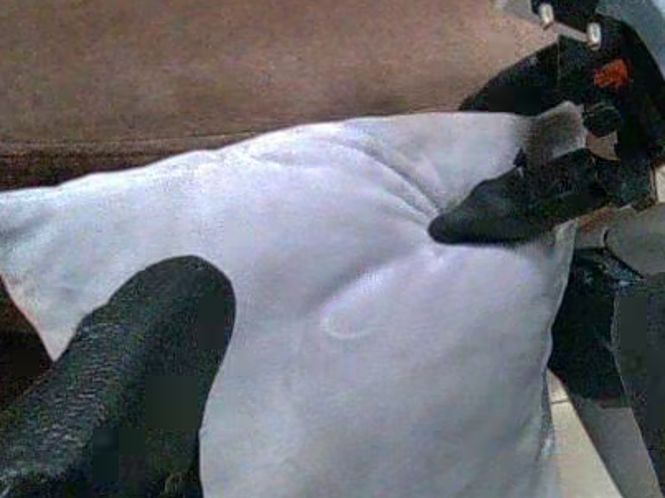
### Tell me the distance from the viewpoint to the pillow seen at [357, 393].
10.3 in

### Tell me the distance from the viewpoint to pixel [428, 479].
11.2 in

### Tell me the distance from the viewpoint to pixel [246, 375].
10.3 in

### Tell me the distance from the viewpoint to pixel [273, 272].
10.0 in

